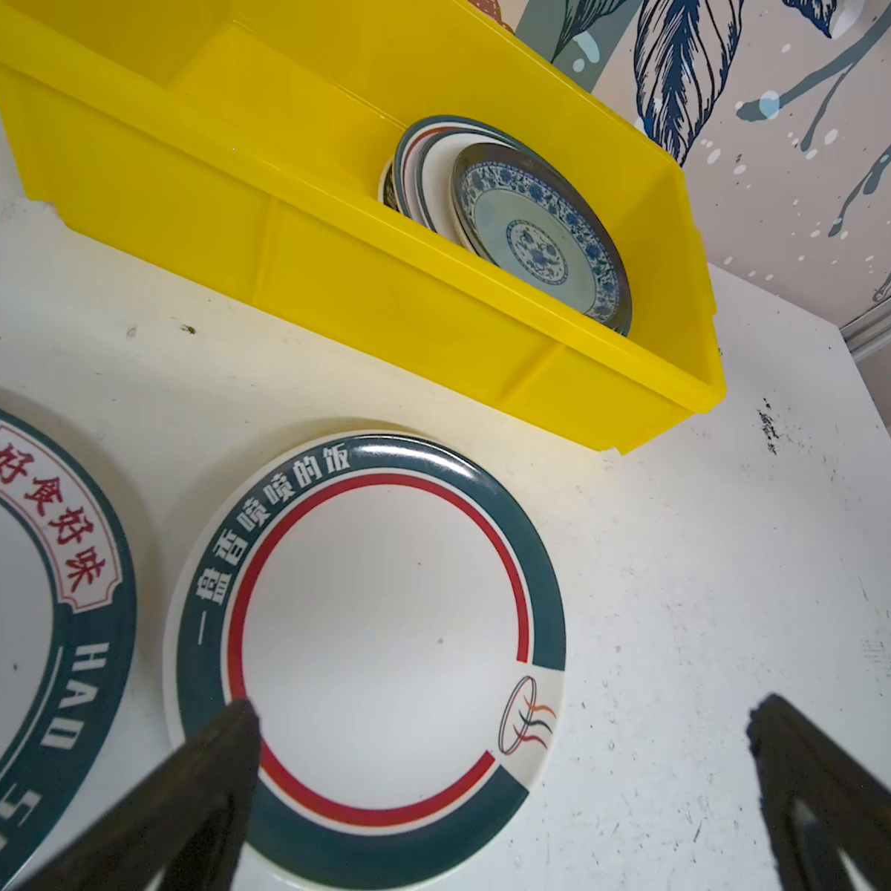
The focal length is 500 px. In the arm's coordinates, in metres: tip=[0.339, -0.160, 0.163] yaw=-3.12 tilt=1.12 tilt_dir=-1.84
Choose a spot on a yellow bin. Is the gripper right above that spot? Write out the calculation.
Yellow bin: pixel (206, 125)
Where the gripper would land: (316, 758)
Gap right in the picture ≈ -0.098 m
Gap up in the picture ≈ 0.188 m
Picture right, in the arm's axes = (cos(yaw), sin(yaw)) = (cos(-3.12), sin(-3.12)) = (-1.000, -0.022)
Picture up, in the arm's axes = (-sin(yaw), cos(yaw)) = (0.022, -1.000)
Move = gap right × picture right + gap up × picture up = -0.098 × (-1.000, -0.022) + 0.188 × (0.022, -1.000) = (0.102, -0.186) m
Target = tip + move = (0.339, -0.160) + (0.102, -0.186) = (0.441, -0.346) m
Length of the move = √(0.102² + (-0.186)²) = 0.212 m
Lined up (within 0.02 m)? 0.212 ≥ 0.02, so no
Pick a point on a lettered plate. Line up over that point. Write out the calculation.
Lettered plate: pixel (365, 607)
Where the gripper would land: (316, 758)
Gap right in the picture ≈ 0.011 m
Gap up in the picture ≈ 0.057 m
Picture right, in the arm's axes = (cos(yaw), sin(yaw)) = (cos(-3.12), sin(-3.12)) = (-1.000, -0.022)
Picture up, in the arm's axes = (-sin(yaw), cos(yaw)) = (0.022, -1.000)
Move = gap right × picture right + gap up × picture up = 0.011 × (-1.000, -0.022) + 0.057 × (0.022, -1.000) = (-0.010, -0.057) m
Target = tip + move = (0.339, -0.160) + (-0.010, -0.057) = (0.329, -0.217) m
Length of the move = √((-0.010)² + (-0.057)²) = 0.058 m
Already lined up (within 0.02 m)? 0.058 ≥ 0.02, so no
